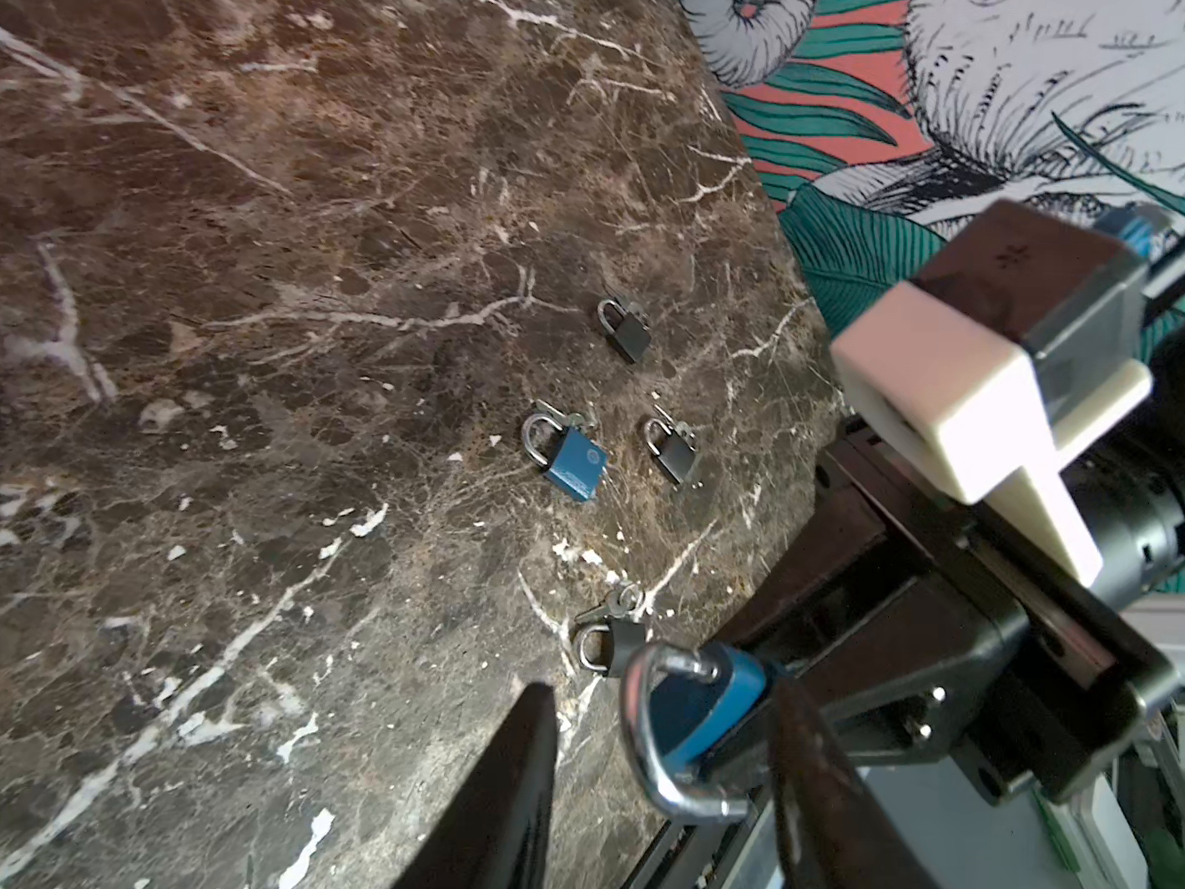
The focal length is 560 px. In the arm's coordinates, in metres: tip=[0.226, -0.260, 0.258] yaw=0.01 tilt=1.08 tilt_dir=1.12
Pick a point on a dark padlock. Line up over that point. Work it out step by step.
Dark padlock: at (629, 333)
Going straight down, the gripper lands at: (313, 692)
Error right in the image ≈ 0.169 m
Error up in the image ≈ 0.236 m
Image right, in the arm's axes = (cos(yaw), sin(yaw)) = (cos(0.01), sin(0.01)) = (1.000, 0.010)
Image up, in the arm's axes = (-sin(yaw), cos(yaw)) = (-0.010, 1.000)
Move = error right · image right + error up · image up = 0.169 · (1.000, 0.010) + 0.236 · (-0.010, 1.000) = (0.167, 0.238) m
New position = tip + move = (0.226, -0.260) + (0.167, 0.238) = (0.393, -0.022) m
Distance to move = √(0.167² + 0.238²) = 0.291 m
Lined up already (within 0.02 m)? 0.291 ≥ 0.02, so no
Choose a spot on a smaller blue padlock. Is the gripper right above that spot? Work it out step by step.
Smaller blue padlock: at (573, 469)
Going straight down, the gripper lands at: (313, 692)
Error right in the image ≈ 0.124 m
Error up in the image ≈ 0.122 m
Image right, in the arm's axes = (cos(yaw), sin(yaw)) = (cos(0.01), sin(0.01)) = (1.000, 0.010)
Image up, in the arm's axes = (-sin(yaw), cos(yaw)) = (-0.010, 1.000)
Move = error right · image right + error up · image up = 0.124 · (1.000, 0.010) + 0.122 · (-0.010, 1.000) = (0.123, 0.123) m
New position = tip + move = (0.226, -0.260) + (0.123, 0.123) = (0.349, -0.137) m
Distance to move = √(0.123² + 0.123²) = 0.174 m
Lined up (within 0.02 m)? 0.174 ≥ 0.02, so no
